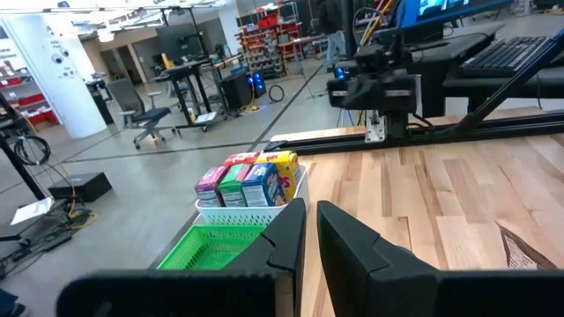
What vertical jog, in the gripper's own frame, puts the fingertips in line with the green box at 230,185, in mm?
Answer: down 142 millimetres
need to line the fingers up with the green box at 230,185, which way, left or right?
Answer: left
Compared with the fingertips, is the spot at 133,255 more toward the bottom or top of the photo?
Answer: bottom
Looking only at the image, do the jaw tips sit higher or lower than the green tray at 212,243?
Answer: higher
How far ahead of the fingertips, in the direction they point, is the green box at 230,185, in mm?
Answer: 328 millimetres
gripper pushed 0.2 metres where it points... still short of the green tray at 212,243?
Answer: yep
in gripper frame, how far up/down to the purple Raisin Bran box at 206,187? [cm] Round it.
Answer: down 15 centimetres
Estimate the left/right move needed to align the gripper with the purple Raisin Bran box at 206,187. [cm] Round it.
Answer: left 14 centimetres
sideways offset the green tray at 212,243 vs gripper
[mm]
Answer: left 137 millimetres
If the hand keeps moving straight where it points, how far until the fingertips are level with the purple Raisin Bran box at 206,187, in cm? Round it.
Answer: 34 centimetres
